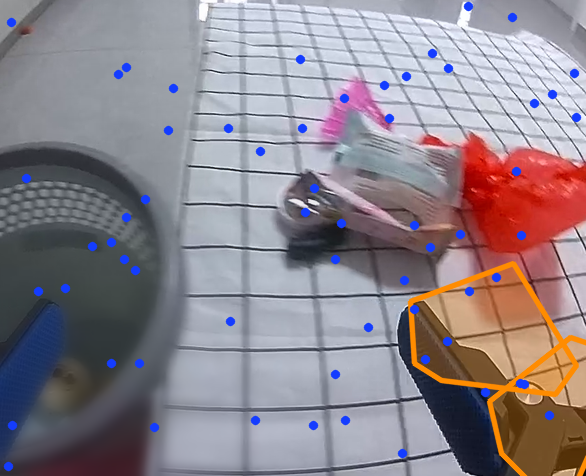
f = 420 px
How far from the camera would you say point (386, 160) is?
Around 0.308m
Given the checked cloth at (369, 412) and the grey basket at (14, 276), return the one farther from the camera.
The grey basket
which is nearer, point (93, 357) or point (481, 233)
Point (481, 233)
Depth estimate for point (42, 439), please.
Around 0.174m
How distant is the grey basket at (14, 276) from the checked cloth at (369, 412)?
Around 0.362m
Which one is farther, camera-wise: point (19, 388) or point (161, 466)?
Point (161, 466)
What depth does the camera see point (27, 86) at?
Around 1.082m
